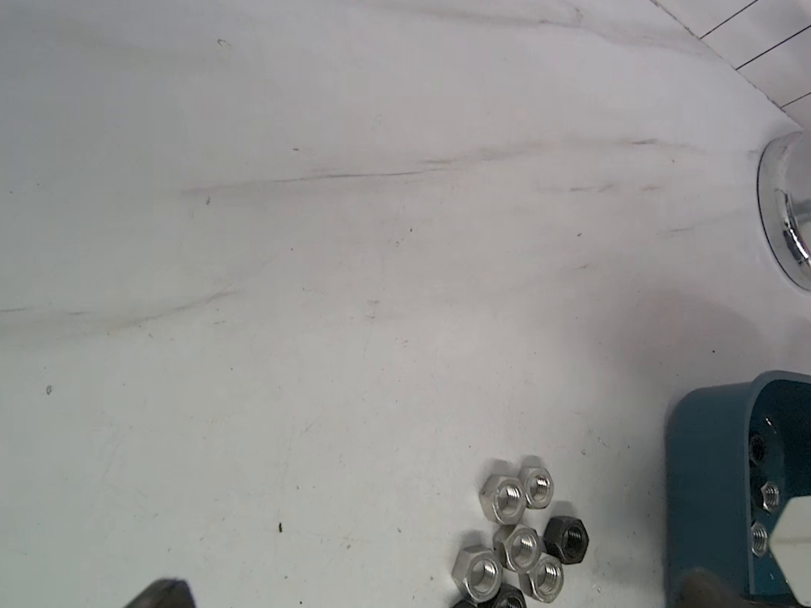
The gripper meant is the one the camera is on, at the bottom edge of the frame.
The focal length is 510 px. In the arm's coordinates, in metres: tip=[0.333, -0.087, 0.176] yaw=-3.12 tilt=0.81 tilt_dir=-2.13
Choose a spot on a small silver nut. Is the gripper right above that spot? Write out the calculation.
Small silver nut: pixel (477, 565)
Where the gripper would land: (236, 483)
Offset right in the picture ≈ 0.131 m
Offset up in the picture ≈ -0.050 m
Picture right, in the arm's axes = (cos(yaw), sin(yaw)) = (cos(-3.12), sin(-3.12)) = (-1.000, -0.022)
Picture up, in the arm's axes = (-sin(yaw), cos(yaw)) = (0.022, -1.000)
Move = offset right · picture right + offset up · picture up = 0.131 · (-1.000, -0.022) + (-0.050) · (0.022, -1.000) = (-0.132, 0.047) m
Target = tip + move = (0.333, -0.087) + (-0.132, 0.047) = (0.201, -0.040) m
Distance to move = √((-0.132)² + 0.047²) = 0.140 m
Lined up (within 0.02 m)? 0.140 ≥ 0.02, so no
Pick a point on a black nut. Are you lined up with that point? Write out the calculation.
Black nut: pixel (567, 540)
Where the gripper would land: (236, 483)
Offset right in the picture ≈ 0.200 m
Offset up in the picture ≈ -0.045 m
Picture right, in the arm's axes = (cos(yaw), sin(yaw)) = (cos(-3.12), sin(-3.12)) = (-1.000, -0.022)
Picture up, in the arm's axes = (-sin(yaw), cos(yaw)) = (0.022, -1.000)
Move = offset right · picture right + offset up · picture up = 0.200 · (-1.000, -0.022) + (-0.045) · (0.022, -1.000) = (-0.201, 0.041) m
Target = tip + move = (0.333, -0.087) + (-0.201, 0.041) = (0.132, -0.046) m
Distance to move = √((-0.201)² + 0.041²) = 0.205 m
Lined up (within 0.02 m)? 0.205 ≥ 0.02, so no
